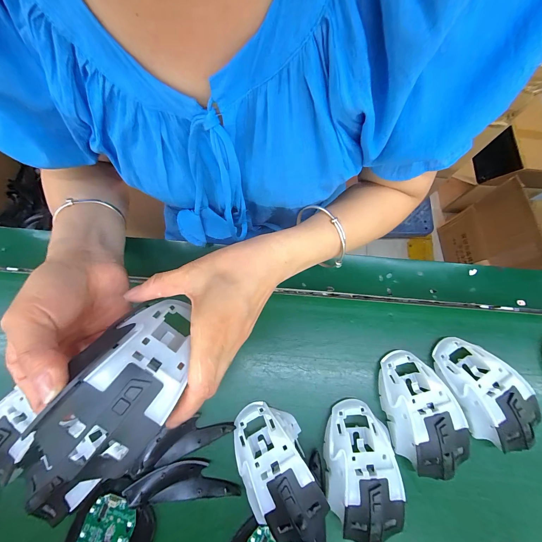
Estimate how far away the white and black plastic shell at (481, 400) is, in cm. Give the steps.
Edge pixels: (457, 337), (522, 450)
Actual size ≈ 13.5 cm
Apparent size = √((522 - 457)² + (450 - 337)²) = 130 px
Focal length ≈ 250 px
Distance = focal length · actual size / apparent size = 250 · 13.5 / 130 = 26.0 cm
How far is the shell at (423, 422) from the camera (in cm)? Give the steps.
Edge pixels: (404, 350), (442, 480)
Actual size ≈ 13.6 cm
Apparent size = √((442 - 404)² + (480 - 350)²) = 135 px
Distance = focal length · actual size / apparent size = 250 · 13.6 / 135 = 25.2 cm
